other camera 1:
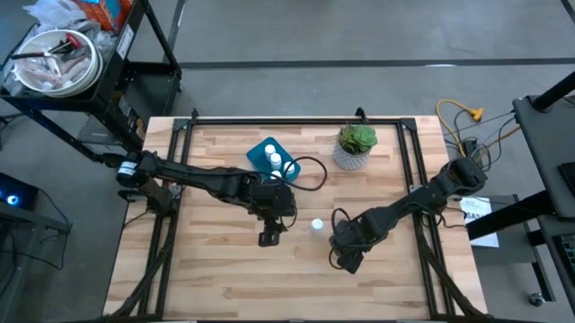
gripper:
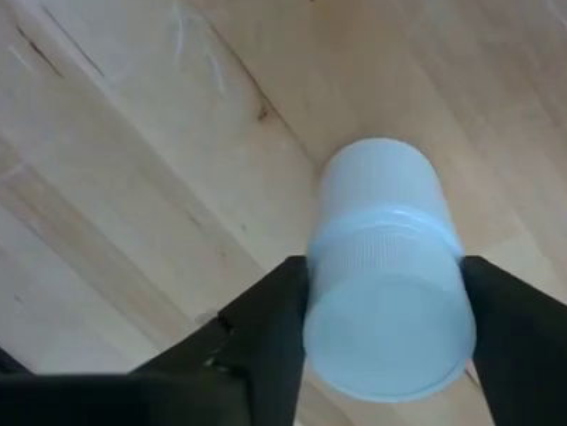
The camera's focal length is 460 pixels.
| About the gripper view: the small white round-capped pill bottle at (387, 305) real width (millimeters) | 31 |
